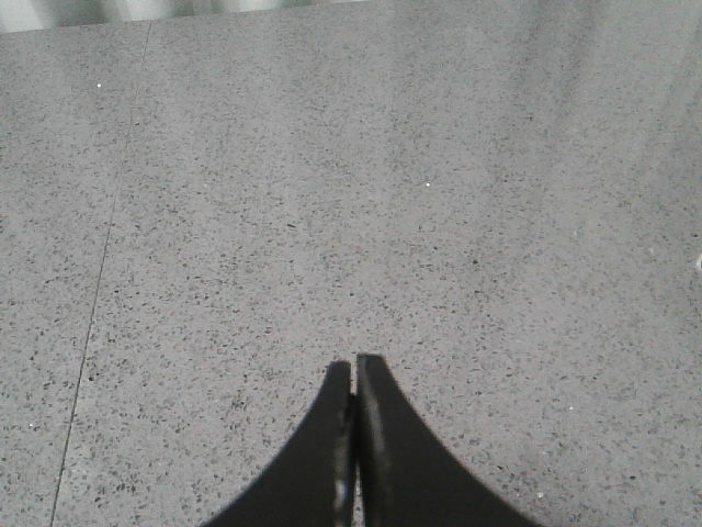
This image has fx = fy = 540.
Which is the more distant of pixel column 674, row 508 and pixel column 283, row 18? Pixel column 283, row 18.
From where this photo was taken, how far away is pixel column 121, row 96? Round it. 50 cm.
Can you tell how far pixel column 676, row 168 is from the camera? Round it. 41 cm.
between pixel column 189, row 55 and pixel column 453, row 423 which is further from camera Pixel column 189, row 55.
Find out if pixel column 569, row 43 is farther than 30 cm from the camera Yes.
How far is it from pixel column 676, row 168 over to pixel column 453, row 423? Round it. 28 cm.
